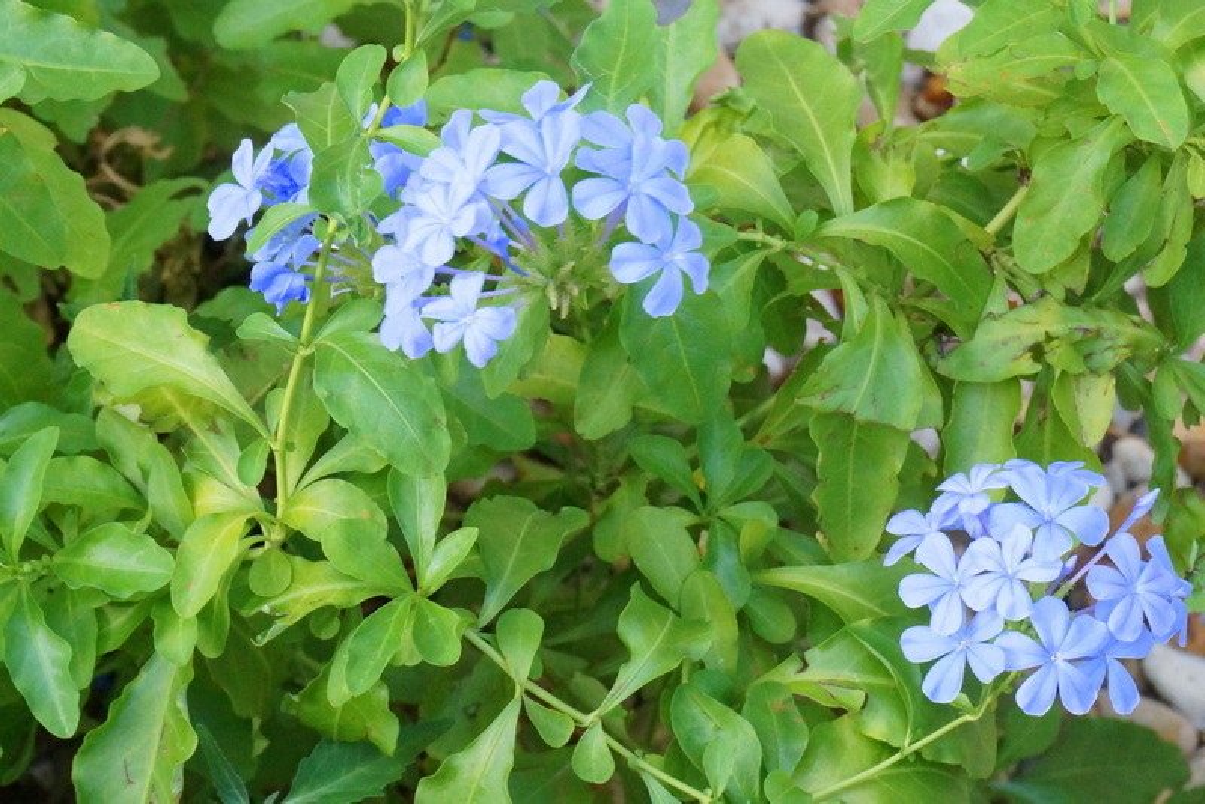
Question: The cluster of blue blossoms at [485, 217] or point [292, 517], farther from camera? Reply in plain English.
Answer: In this photo, of the cluster of blue blossoms at [485, 217] and point [292, 517], the more distant one is point [292, 517].

Question: distance from camera to the green leaf at [152, 354]? Reply in plain English.
Answer: Along the camera's viewing axis, the green leaf at [152, 354] is 480 mm out.

Question: Between point [997, 551] and point [1186, 386], which is nearer the lens? Reply in plain English.
Answer: For point [1186, 386] versus point [997, 551], closer to the camera is point [997, 551].

Question: What is the distance between the camera and the plant stem at [297, 374]? Reply in plain English.
Answer: Relative to the camera, the plant stem at [297, 374] sits at a depth of 471 mm.

Question: Please identify which of the blue flower at [536, 152] and point [85, 636] is nearest the camera. Reply in plain English.
Answer: The nearer to the camera, of the blue flower at [536, 152] and point [85, 636], is the blue flower at [536, 152].

